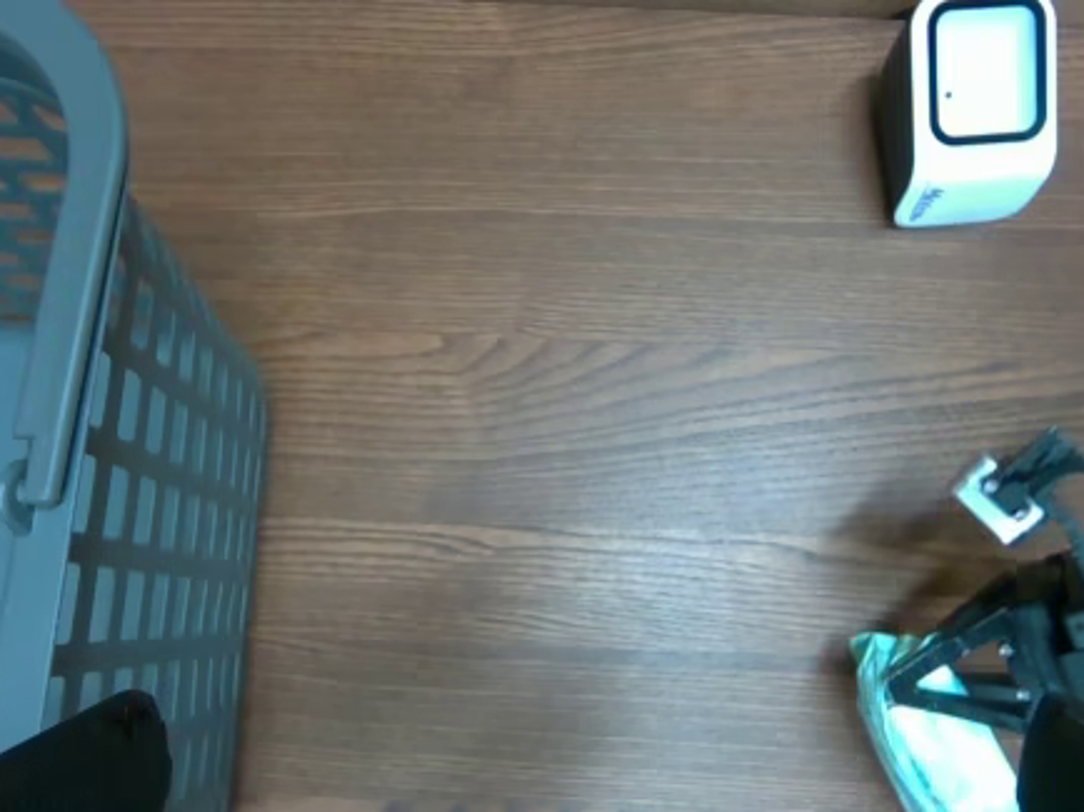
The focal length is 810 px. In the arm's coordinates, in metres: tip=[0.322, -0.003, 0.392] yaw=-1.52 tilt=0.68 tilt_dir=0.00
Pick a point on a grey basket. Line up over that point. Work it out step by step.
Grey basket: at (23, 408)
Spot straight below the gripper: (555, 657)
Error right in the image: about -0.150 m
Error up in the image: about 0.072 m
Image right, in the arm's axes = (cos(yaw), sin(yaw)) = (cos(-1.52), sin(-1.52)) = (0.051, -0.999)
Image up, in the arm's axes = (-sin(yaw), cos(yaw)) = (0.999, 0.051)
Move = error right * image right + error up * image up = -0.150 * (0.051, -0.999) + 0.072 * (0.999, 0.051) = (0.064, 0.154) m
New position = tip + move = (0.322, -0.003) + (0.064, 0.154) = (0.386, 0.151) m
Distance to move = sqrt(0.064^2 + 0.154^2) = 0.167 m
Lined up before moving (within 0.02 m)? 0.167 >= 0.02, so no
